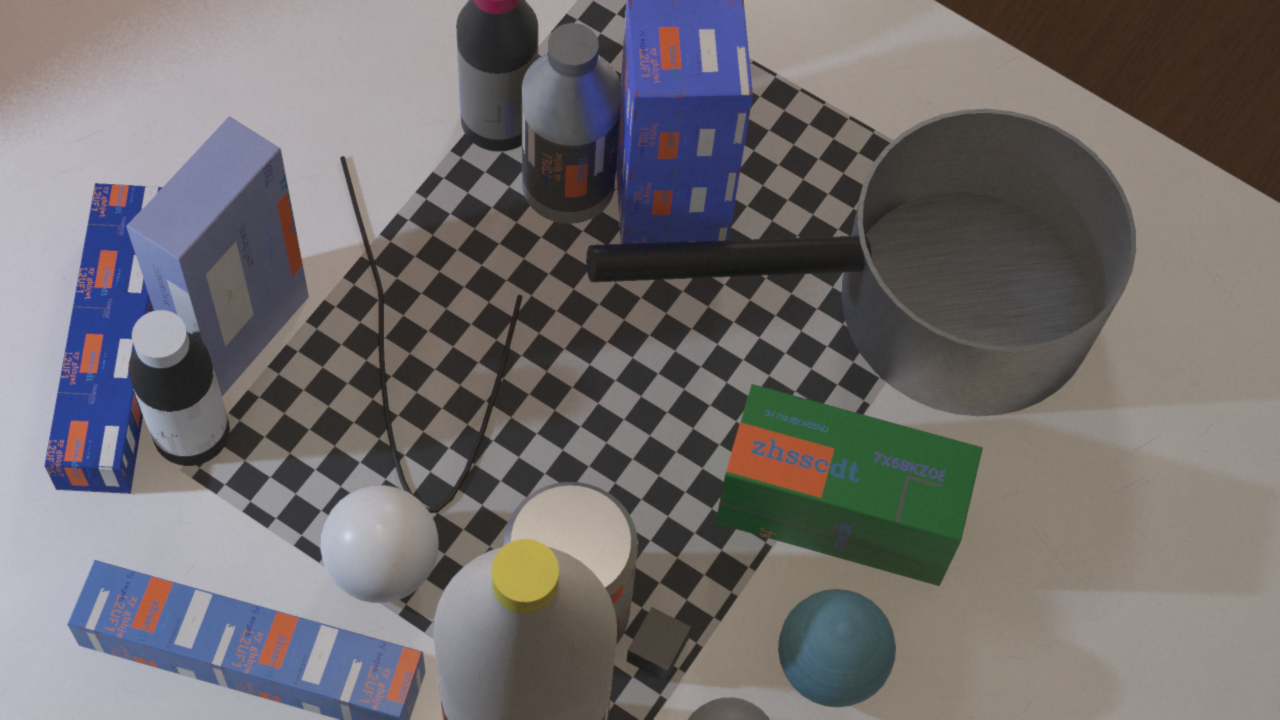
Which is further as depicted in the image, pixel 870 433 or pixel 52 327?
pixel 52 327

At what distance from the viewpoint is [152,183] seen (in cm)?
140.3

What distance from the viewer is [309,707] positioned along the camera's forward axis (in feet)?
4.073

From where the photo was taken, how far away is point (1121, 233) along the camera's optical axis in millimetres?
1328

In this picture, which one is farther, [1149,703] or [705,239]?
[705,239]

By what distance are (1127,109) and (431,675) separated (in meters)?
1.599

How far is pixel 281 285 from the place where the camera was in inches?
52.02

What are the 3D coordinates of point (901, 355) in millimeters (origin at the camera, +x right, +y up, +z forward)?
(160, 3, 1320)

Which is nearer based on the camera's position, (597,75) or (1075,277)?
(597,75)

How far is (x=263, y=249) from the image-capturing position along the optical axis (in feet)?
4.162

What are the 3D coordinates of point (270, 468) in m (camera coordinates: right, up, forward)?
(-0.226, -0.066, 1.316)

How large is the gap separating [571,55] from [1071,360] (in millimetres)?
357

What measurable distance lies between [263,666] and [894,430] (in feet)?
1.274

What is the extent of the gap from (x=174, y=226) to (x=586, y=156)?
272mm

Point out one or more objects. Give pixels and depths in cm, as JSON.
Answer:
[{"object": "bottle", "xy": [570, 128], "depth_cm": 130.4}]

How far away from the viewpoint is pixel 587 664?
1.012 m

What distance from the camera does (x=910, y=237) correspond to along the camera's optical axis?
1.406 meters

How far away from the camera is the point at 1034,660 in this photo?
4.212 ft
